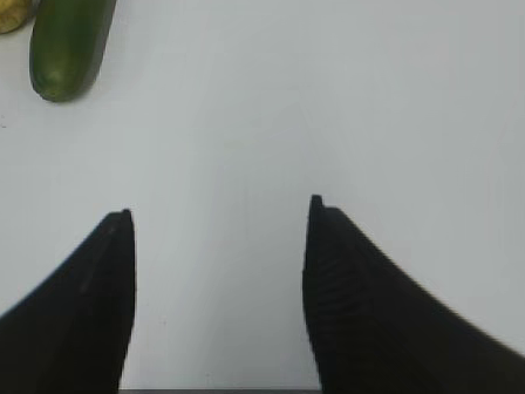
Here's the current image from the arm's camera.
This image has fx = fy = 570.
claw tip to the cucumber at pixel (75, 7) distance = 13.0 in
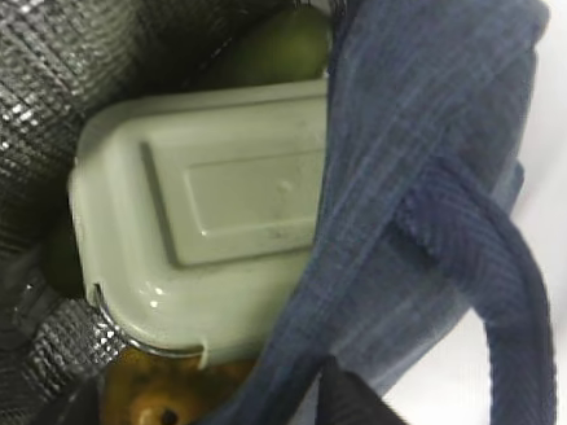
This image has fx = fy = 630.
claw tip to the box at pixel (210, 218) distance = 4.2 in
